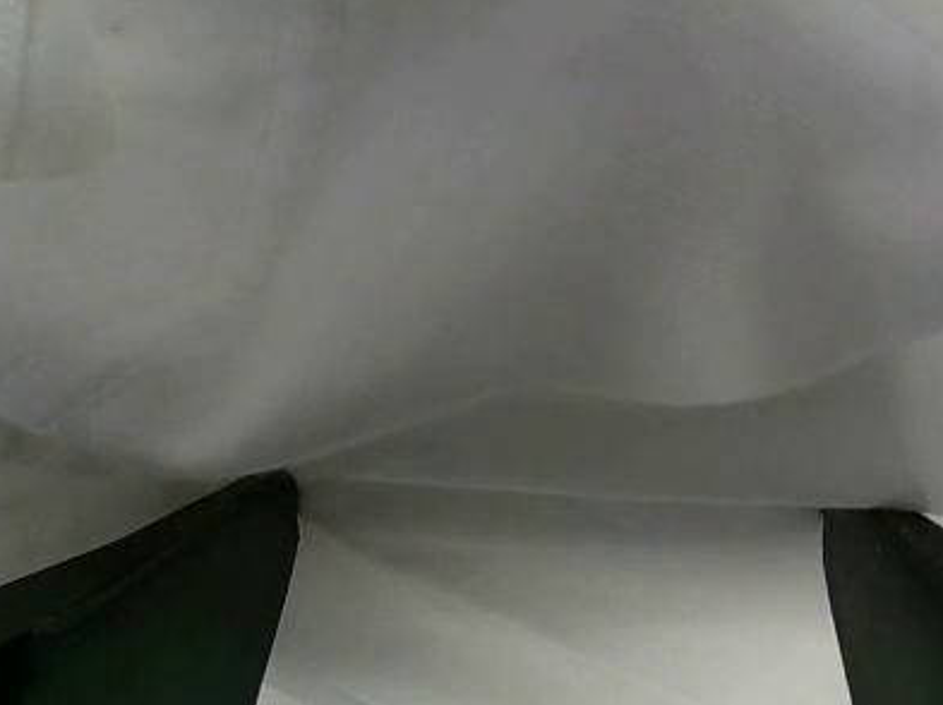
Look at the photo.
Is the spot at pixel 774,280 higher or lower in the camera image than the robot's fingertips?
Higher.
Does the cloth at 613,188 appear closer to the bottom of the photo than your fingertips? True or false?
False.
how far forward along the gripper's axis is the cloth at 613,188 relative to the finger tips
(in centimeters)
1.1 centimeters.
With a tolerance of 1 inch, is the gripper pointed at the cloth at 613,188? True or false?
False.
